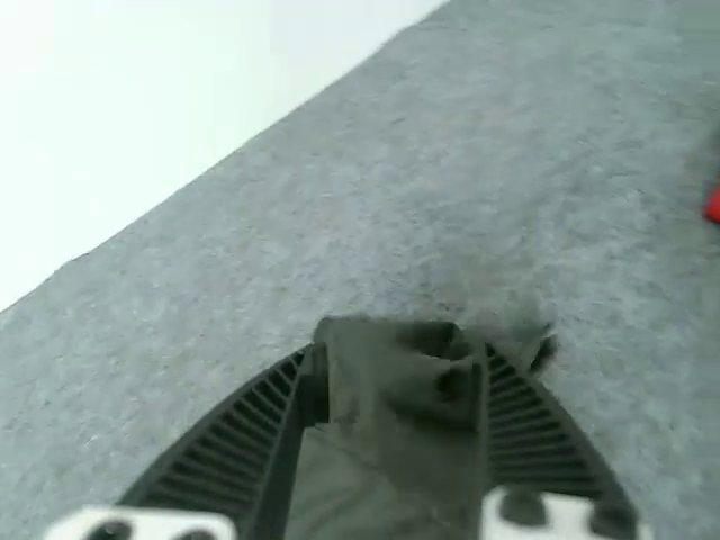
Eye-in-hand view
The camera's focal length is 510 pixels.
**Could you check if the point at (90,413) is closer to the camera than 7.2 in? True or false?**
False.

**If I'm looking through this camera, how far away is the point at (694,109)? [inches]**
16.2 in.

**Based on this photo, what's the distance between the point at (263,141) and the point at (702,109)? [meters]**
0.390 m.

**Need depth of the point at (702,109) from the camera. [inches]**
16.1 in.

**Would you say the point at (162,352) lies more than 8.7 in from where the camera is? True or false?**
True.

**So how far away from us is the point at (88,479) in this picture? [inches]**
15.5 in.

